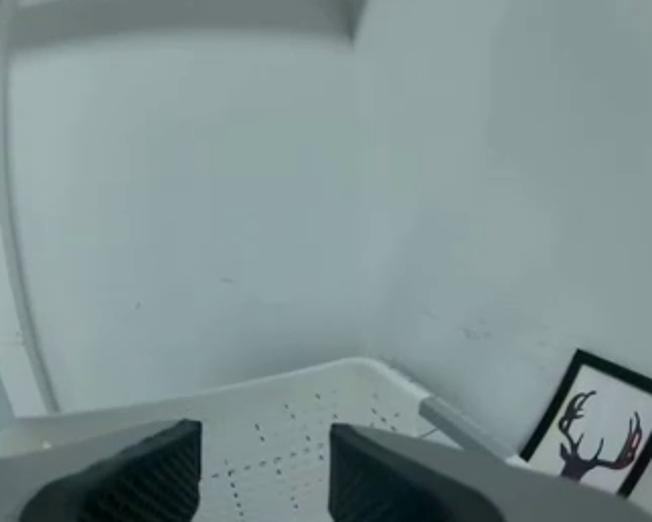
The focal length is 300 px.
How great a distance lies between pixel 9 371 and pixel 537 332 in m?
1.166

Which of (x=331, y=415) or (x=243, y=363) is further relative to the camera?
(x=243, y=363)

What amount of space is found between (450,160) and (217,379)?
2.591ft

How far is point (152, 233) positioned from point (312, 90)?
575 millimetres

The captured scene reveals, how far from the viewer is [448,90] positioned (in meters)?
0.556

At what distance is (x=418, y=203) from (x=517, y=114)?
27.9 cm

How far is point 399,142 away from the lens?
27.84 inches

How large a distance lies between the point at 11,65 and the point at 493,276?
1183 millimetres

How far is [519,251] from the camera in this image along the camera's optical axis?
0.472 metres

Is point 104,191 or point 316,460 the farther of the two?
point 104,191

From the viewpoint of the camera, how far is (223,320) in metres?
0.773

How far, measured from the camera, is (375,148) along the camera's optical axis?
2.611 ft

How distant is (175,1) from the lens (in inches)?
23.39

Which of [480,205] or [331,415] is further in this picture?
[480,205]

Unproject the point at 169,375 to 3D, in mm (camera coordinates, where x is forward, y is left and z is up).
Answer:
(731, 423, -319)

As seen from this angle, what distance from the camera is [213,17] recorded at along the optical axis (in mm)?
644

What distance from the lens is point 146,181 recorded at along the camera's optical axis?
642mm

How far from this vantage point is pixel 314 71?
0.779 metres

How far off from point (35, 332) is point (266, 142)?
80.6 cm

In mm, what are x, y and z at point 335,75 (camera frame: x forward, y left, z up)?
(806, -42, 523)

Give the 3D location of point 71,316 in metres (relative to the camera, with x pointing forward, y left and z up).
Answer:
(0.604, 0.644, -0.143)
